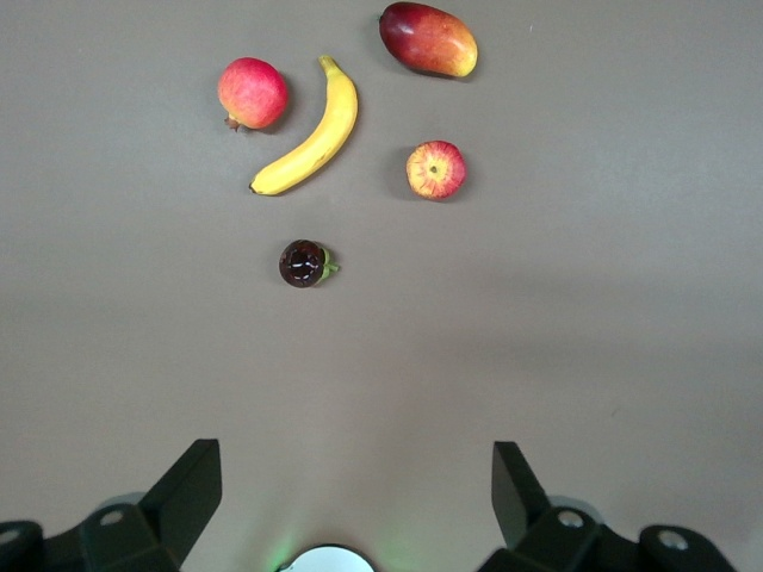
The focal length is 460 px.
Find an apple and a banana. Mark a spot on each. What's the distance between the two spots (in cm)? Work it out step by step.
Apple: pixel (435, 166), depth ≈ 54.1 cm
Banana: pixel (290, 169), depth ≈ 57.5 cm
Gap in the image plane ≈ 17.8 cm
Depth gap = 57.5 - 54.1 = 3.4 cm
Total distance = sqrt(gap in the image plane^2 + depth gap^2) = sqrt(17.8^2 + 3.4^2) = 18.1 cm
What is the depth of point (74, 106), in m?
0.601
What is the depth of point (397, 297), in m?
0.638
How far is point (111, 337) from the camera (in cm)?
66.1
